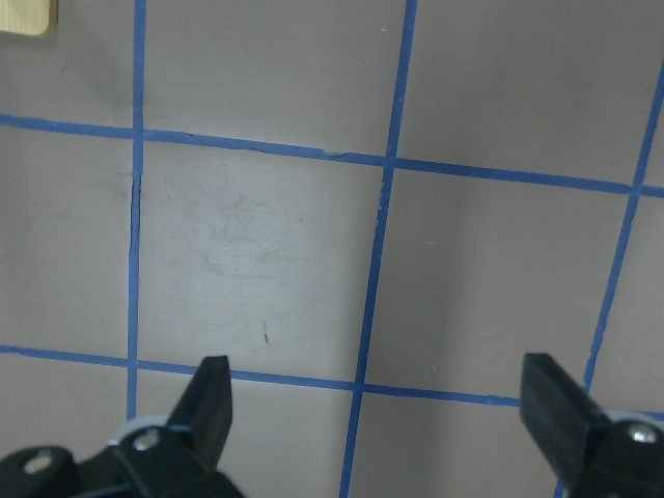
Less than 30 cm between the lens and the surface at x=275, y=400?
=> no
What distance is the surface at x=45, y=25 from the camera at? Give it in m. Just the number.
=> 0.439
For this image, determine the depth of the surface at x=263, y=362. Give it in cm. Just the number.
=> 51.8
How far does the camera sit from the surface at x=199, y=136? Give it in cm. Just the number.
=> 46.7
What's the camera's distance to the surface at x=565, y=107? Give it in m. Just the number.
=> 0.460
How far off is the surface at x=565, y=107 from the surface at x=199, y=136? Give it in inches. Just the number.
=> 13.8
